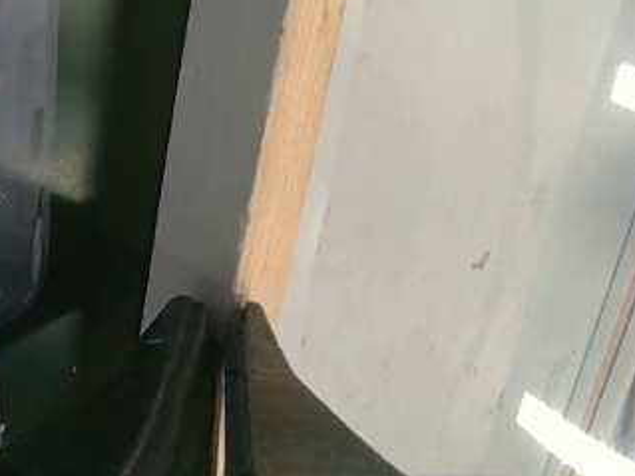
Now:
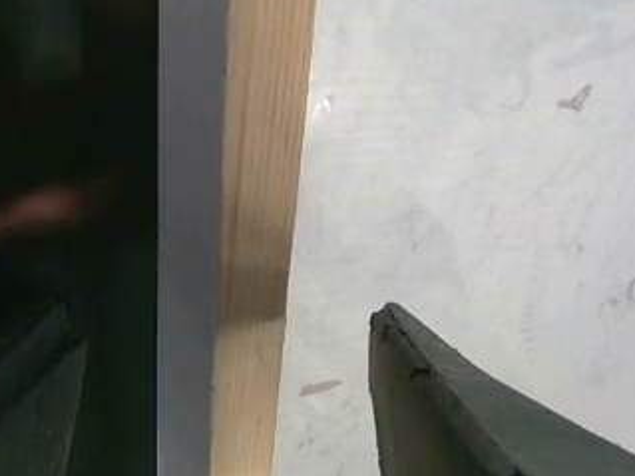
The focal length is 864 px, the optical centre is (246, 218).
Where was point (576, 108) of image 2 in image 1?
[481, 267]
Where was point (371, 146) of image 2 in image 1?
[369, 312]
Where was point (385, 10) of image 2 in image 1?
[387, 216]
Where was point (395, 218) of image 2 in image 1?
[376, 363]
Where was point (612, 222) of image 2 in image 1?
[493, 348]
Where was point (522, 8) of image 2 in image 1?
[457, 204]
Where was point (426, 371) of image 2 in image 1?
on the gripper
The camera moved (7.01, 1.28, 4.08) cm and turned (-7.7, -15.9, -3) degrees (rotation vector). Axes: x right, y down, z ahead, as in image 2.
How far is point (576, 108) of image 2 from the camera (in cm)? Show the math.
Match in image 1: (481, 267)
Lens distortion: small
Corrected for the turn = (481, 267) rotated by (7.7, 15.9, 3) degrees = (768, 169)
Parallax in x = 768 - 576 = 192 px
Pixels from centre = 768 - 246 = 522 px
Depth = (focal length · move right - pixels from centre · move ahead) / parallax = (864 · 7.01 - 522 · 4.08) / 192 = (6056.64 - 2129.76) / 192 = 3926.88 / 192 = 20.5 cm
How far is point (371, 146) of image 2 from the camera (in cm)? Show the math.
Match in image 1: (369, 312)
Lens distortion: small
Corrected for the turn = (369, 312) rotated by (7.7, 15.9, 3) degrees = (627, 211)
Parallax in x = 627 - 371 = 256 px
Pixels from centre = 627 - 246 = 381 px
Depth = (focal length · move right - pixels from centre · move ahead) / parallax = (864 · 7.01 - 381 · 4.08) / 256 = (6056.64 - 1554.48) / 256 = 4502.16 / 256 = 17.6 cm
